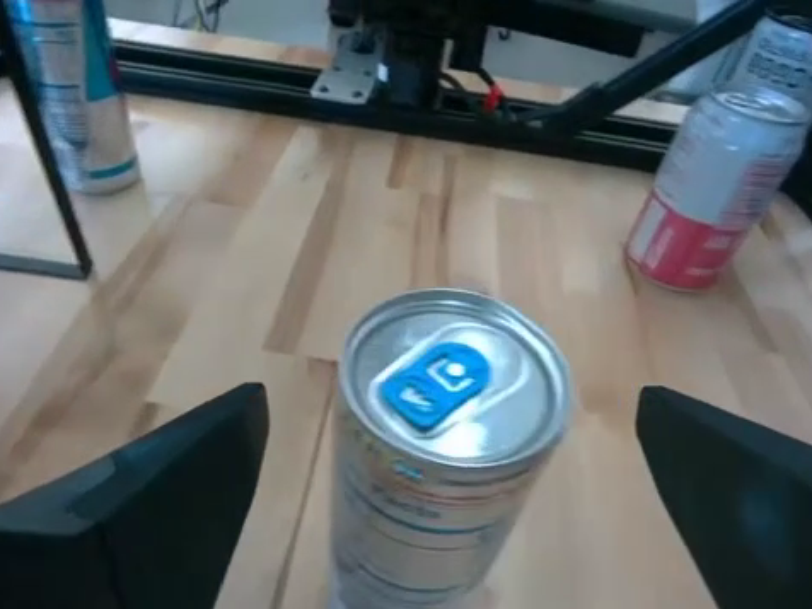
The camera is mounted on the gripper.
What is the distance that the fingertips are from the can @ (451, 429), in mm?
Around 5 mm, I'd say.
